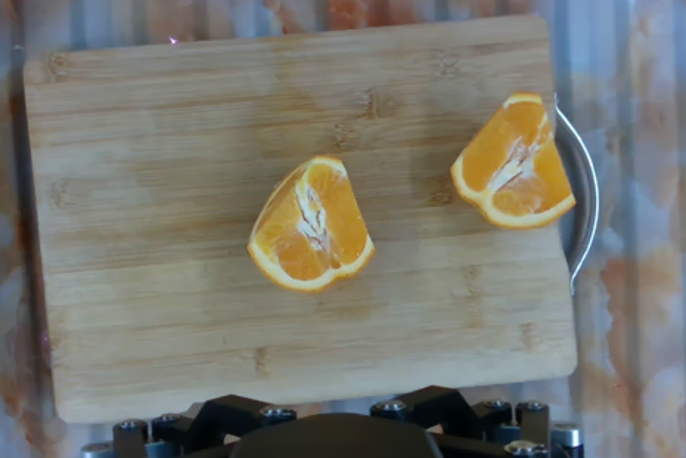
From this vantage point, how far off is the orange at pixel x=309, y=241? Use cm. -> 39.1 cm
Check whether the width of the orange at pixel x=309, y=241 is under 3.6 cm. Write 1 for yes and 0 for no. -> 0
How far is the orange at pixel x=309, y=241 away from the board at pixel x=174, y=126? Use cm. -> 11.9 cm
